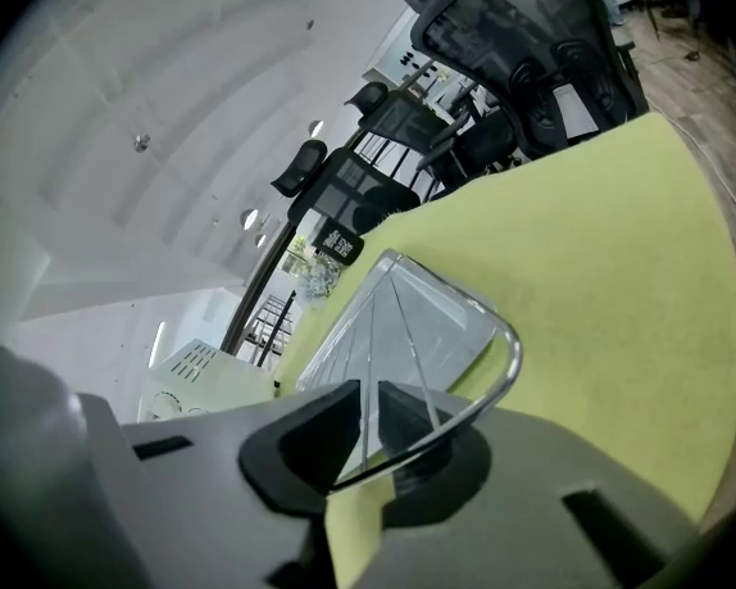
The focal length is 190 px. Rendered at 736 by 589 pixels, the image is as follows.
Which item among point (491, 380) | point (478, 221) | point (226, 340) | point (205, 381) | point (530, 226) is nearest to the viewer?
point (491, 380)

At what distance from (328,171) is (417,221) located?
2.592 feet

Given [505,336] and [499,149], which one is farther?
[499,149]

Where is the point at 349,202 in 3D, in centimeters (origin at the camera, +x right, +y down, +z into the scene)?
(-9.0, -44.4, 87.2)

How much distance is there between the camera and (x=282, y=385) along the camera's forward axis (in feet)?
1.52

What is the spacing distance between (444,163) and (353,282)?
83.5cm

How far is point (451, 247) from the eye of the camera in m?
0.20

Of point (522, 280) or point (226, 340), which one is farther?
point (226, 340)

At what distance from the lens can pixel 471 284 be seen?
15.6 cm

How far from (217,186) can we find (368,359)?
4.67 meters

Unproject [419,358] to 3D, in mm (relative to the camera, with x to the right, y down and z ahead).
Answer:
(44, 55, 159)

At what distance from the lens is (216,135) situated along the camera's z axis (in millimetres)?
2176

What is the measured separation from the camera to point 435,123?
0.89m

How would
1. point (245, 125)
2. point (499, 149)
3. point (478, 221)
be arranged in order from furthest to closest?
1. point (245, 125)
2. point (499, 149)
3. point (478, 221)

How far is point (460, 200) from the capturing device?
0.740ft

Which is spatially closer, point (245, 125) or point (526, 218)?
point (526, 218)

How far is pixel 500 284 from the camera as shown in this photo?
131 mm

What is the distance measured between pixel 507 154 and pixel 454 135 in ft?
0.90

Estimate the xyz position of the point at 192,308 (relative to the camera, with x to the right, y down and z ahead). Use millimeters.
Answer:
(-4192, 367, 3711)

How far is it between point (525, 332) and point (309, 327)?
1.593 feet

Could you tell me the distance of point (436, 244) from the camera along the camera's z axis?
226 millimetres

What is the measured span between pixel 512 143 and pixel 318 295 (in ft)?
3.27

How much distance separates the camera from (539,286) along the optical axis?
0.342 ft
